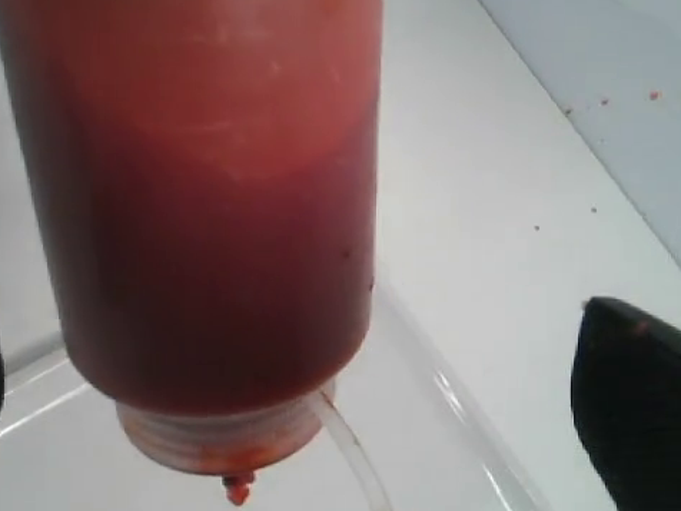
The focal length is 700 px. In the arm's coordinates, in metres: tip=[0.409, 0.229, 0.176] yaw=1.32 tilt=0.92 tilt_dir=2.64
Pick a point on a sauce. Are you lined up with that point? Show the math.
Sauce: at (219, 301)
Going straight down, the gripper lands at: (113, 507)
Offset right in the picture ≈ -0.018 m (measured parallel to the ground, though from here the point appears right of the landing spot)
Offset up in the picture ≈ 0.004 m
Picture right, in the arm's axes = (cos(yaw), sin(yaw)) = (cos(1.32), sin(1.32)) = (0.248, 0.969)
Picture up, in the arm's axes = (-sin(yaw), cos(yaw)) = (-0.969, 0.248)
Move = offset right × picture right + offset up × picture up = -0.018 × (0.248, 0.969) + 0.004 × (-0.969, 0.248) = (-0.008, -0.016) m
Target = tip + move = (0.409, 0.229) + (-0.008, -0.016) = (0.401, 0.213) m
Distance to move = √((-0.008)² + (-0.016)²) = 0.018 m
Lined up (within 0.02 m)? 0.018 < 0.02, so yes
